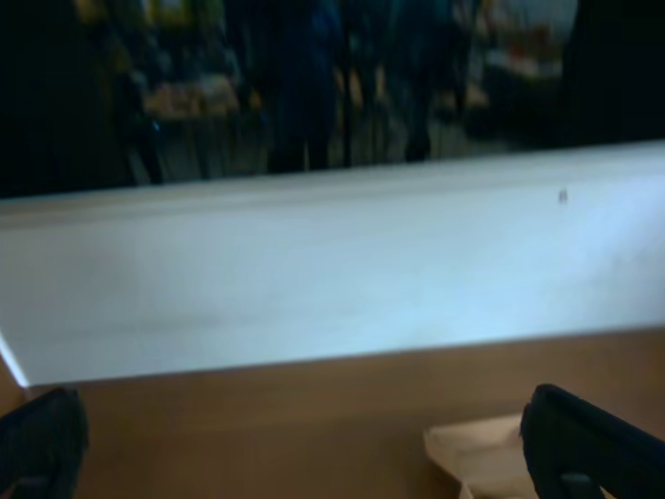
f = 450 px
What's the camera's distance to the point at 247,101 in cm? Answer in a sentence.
The point at 247,101 sits 72.4 cm from the camera.
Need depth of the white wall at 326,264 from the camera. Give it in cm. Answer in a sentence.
The range from the camera to the white wall at 326,264 is 81.2 cm.
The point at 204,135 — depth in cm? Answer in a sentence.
The point at 204,135 is at a depth of 73.9 cm.
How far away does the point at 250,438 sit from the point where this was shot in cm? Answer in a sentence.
The picture puts the point at 250,438 at a depth of 77.4 cm.
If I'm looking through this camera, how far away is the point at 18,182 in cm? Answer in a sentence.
The point at 18,182 lies at roughly 73.1 cm from the camera.
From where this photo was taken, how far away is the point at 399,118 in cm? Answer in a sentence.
The point at 399,118 has a depth from the camera of 77.1 cm.
